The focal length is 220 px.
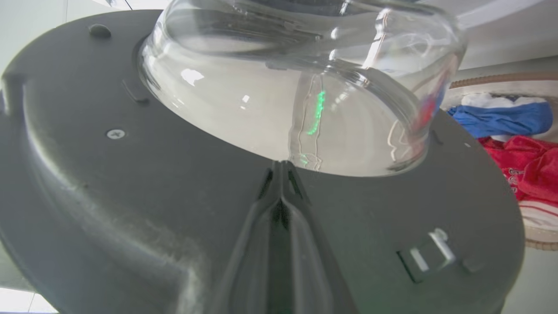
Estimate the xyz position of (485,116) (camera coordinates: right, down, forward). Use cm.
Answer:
(38.4, -7.1, 37.9)

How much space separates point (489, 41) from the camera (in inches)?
12.55

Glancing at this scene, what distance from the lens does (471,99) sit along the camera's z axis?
40.0 centimetres

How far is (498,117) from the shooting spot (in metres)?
0.366

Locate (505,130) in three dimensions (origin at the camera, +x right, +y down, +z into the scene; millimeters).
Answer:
(407, -43, 363)

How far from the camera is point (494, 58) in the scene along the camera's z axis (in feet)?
1.157

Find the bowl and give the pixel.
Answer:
(283,100)

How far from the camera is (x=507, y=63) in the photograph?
34.5cm

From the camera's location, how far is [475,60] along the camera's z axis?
37.8 centimetres

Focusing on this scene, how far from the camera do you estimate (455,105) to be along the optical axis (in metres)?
0.429

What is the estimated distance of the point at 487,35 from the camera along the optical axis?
0.305 meters
